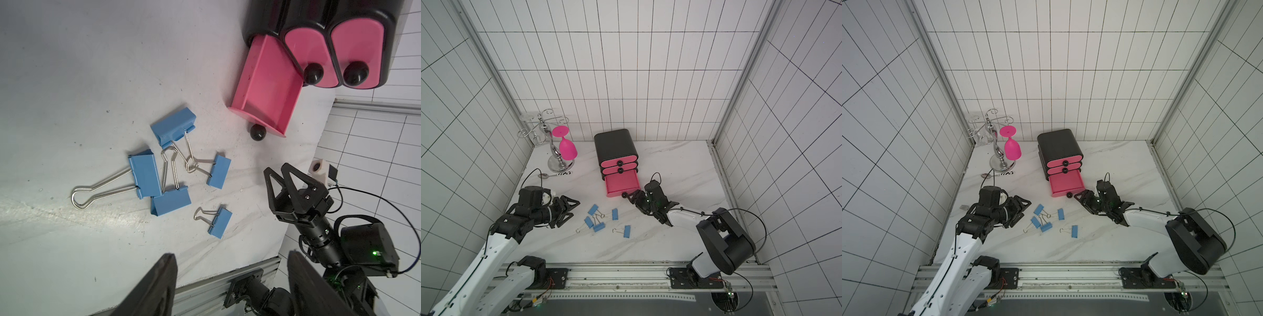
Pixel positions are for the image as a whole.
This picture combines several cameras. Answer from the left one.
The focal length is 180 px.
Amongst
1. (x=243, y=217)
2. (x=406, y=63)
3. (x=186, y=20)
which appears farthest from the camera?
(x=406, y=63)

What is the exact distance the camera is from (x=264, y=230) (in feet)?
1.912

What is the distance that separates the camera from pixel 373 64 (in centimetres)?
22.1

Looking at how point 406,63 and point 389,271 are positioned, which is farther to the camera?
point 406,63

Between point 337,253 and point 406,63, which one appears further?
point 406,63

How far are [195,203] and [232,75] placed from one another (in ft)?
0.675

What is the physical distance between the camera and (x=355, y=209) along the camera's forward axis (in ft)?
2.203

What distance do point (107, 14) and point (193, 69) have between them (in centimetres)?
9.9

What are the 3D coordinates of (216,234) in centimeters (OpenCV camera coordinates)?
(1.4, 14.5, 35.6)

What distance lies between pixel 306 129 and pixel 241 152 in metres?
0.410

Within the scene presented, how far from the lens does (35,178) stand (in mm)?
157

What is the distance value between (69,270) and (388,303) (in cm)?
89.9

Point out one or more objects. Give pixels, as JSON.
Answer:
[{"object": "drawer", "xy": [266, 82]}]

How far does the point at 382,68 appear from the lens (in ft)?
0.726

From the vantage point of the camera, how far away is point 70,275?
7.69 inches

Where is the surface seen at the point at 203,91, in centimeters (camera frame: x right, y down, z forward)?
(-0.8, -8.8, 25.3)

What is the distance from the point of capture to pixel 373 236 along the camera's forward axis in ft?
0.834

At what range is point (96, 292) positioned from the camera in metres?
0.221
